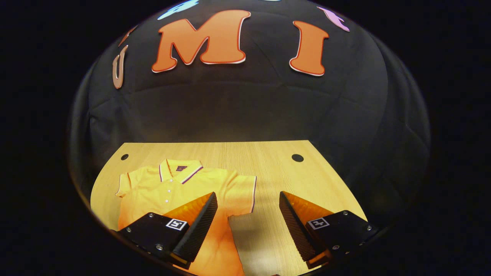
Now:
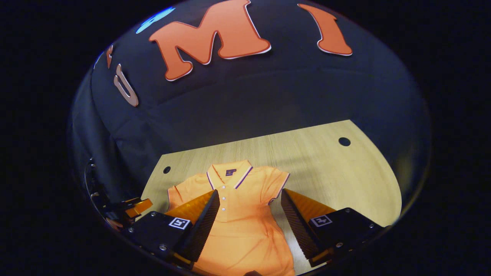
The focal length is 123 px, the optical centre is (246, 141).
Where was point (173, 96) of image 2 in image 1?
[151, 87]
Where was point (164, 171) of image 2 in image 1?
[122, 158]
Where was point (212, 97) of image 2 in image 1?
[182, 95]
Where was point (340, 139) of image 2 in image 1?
[294, 155]
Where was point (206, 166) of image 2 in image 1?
[161, 160]
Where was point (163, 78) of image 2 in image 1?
[150, 68]
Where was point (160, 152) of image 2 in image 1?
[123, 139]
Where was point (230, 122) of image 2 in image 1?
[191, 122]
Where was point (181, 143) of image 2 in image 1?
[144, 135]
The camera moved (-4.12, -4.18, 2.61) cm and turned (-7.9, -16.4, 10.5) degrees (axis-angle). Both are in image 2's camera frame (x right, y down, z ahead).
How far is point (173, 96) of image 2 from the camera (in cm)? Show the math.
Match in image 1: (151, 87)
Lens distortion: too large to triangulate
Estimated depth ≈ 37.7 cm
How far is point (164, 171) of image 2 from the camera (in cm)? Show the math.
Match in image 1: (122, 158)
Lens distortion: too large to triangulate
Estimated depth ≈ 52.0 cm
